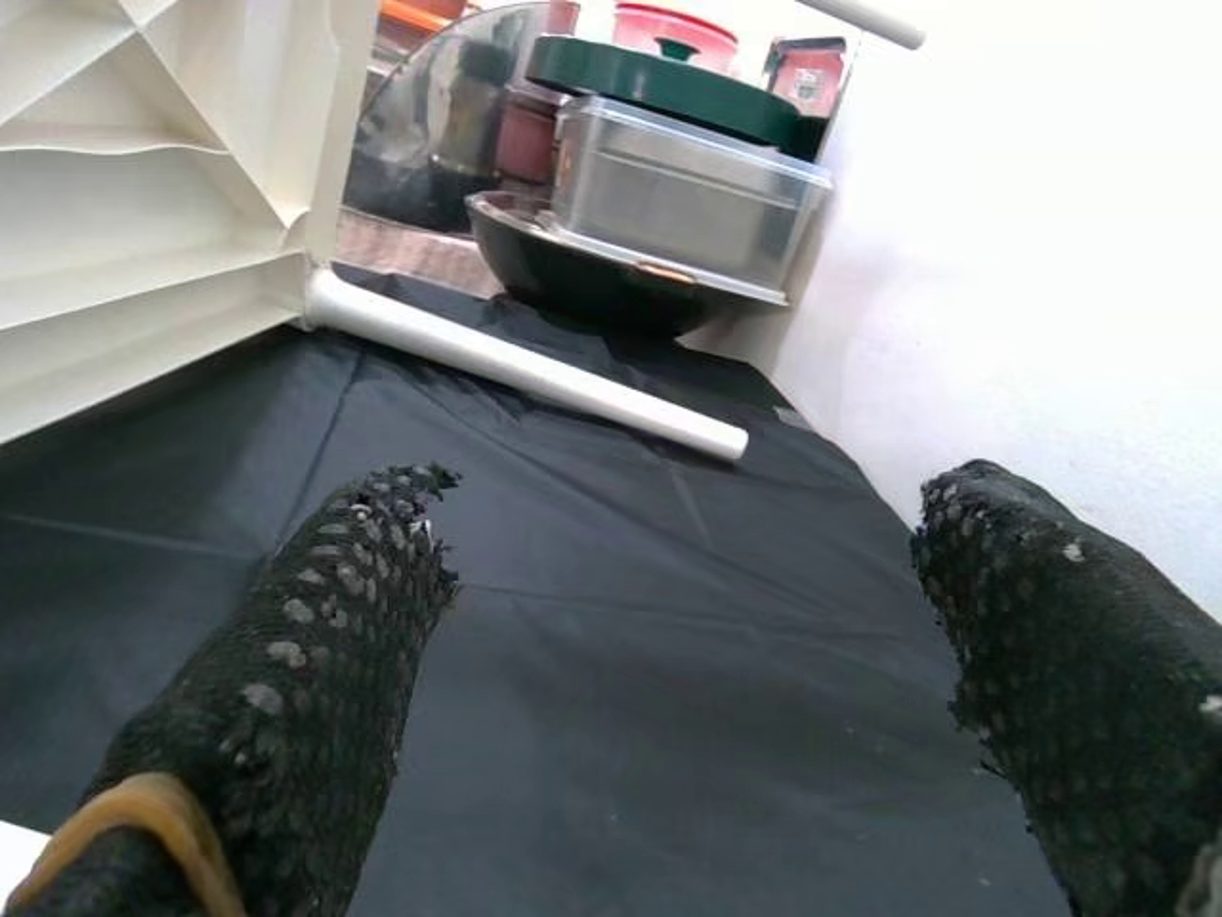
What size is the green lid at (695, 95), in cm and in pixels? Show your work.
Actual size ≈ 30.1 cm
Endpoints: (533, 53), (797, 122)
Size in pixels = √((797 − 533)² + (122 − 53)²) = 273 px
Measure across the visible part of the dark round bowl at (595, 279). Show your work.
Actual size ≈ 28.7 cm
Endpoints: (473, 221), (693, 327)
Size in pixels = √((693 − 473)² + (327 − 221)²) = 244 px
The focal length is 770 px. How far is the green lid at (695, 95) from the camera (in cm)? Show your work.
Depth = focal length × actual size ÷ size in pixels = 770 × 30.1 ÷ 273 = 84.9 cm
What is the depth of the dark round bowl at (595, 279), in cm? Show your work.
Depth = focal length × actual size ÷ size in pixels = 770 × 28.7 ÷ 244 = 90.6 cm
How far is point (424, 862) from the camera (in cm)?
23.0
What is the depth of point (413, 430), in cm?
50.1
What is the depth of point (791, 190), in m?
0.83
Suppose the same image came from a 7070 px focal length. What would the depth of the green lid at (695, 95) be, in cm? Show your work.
Depth = focal length × actual size ÷ size in pixels = 7070 × 30.1 ÷ 273 = 779.5 cm
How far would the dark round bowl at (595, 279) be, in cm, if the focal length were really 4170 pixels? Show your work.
Depth = focal length × actual size ÷ size in pixels = 4170 × 28.7 ÷ 244 = 490.5 cm
